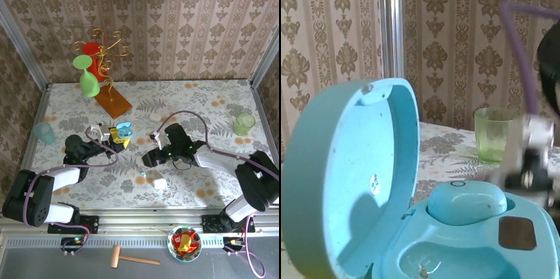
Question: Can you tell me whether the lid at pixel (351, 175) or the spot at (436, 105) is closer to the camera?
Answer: the lid at pixel (351, 175)

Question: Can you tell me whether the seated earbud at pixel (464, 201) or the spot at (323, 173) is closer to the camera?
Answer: the spot at (323, 173)

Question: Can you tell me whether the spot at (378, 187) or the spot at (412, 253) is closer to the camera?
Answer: the spot at (412, 253)

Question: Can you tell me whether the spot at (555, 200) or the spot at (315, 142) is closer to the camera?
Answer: the spot at (315, 142)

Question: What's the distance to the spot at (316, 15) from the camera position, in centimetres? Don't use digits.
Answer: sixty-nine centimetres

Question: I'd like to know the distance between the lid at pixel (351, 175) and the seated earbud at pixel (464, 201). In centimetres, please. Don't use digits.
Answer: three centimetres

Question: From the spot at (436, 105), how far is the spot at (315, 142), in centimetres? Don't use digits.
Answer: eighty-four centimetres

